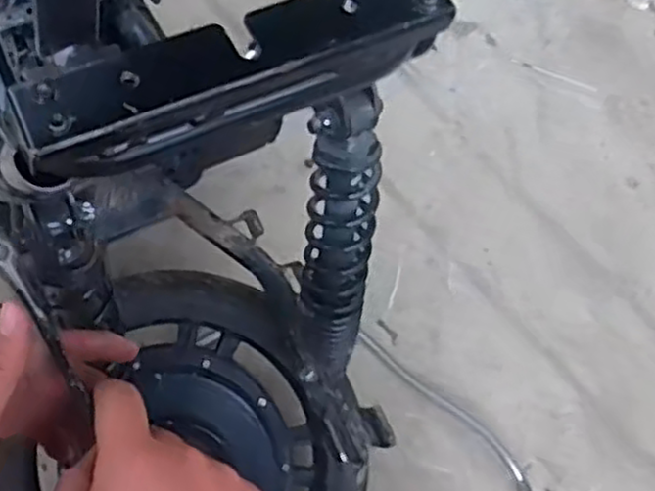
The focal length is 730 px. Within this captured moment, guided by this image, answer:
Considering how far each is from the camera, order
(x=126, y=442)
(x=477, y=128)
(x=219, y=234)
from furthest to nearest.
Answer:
1. (x=477, y=128)
2. (x=219, y=234)
3. (x=126, y=442)

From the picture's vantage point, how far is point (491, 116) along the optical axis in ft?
3.593

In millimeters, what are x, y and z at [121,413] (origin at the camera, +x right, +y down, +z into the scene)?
(-95, 77, 330)

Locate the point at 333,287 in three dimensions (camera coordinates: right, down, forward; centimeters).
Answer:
(0.1, 3.1, 56.6)

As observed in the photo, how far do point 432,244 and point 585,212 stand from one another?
0.656 ft

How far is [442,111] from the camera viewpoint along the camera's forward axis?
1.087 metres

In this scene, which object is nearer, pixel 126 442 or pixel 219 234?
pixel 126 442

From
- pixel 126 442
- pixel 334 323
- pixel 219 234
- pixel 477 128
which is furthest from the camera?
pixel 477 128

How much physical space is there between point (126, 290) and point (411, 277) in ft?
1.354

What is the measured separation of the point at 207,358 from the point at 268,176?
33.2 cm

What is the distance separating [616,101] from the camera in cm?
112.3

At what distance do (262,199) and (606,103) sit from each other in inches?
19.82

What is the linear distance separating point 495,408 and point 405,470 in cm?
12.8

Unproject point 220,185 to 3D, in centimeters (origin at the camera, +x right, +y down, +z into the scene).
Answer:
(-14.6, -8.2, 98.6)

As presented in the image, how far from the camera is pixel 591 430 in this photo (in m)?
0.960

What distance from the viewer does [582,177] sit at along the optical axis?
3.499ft

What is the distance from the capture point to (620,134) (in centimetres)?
110.6

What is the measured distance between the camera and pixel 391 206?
1.014 m

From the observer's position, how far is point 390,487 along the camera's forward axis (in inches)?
35.39

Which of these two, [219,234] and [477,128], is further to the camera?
[477,128]

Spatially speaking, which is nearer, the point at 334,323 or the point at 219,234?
the point at 334,323

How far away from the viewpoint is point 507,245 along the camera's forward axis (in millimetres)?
1028

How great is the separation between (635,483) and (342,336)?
1.691ft
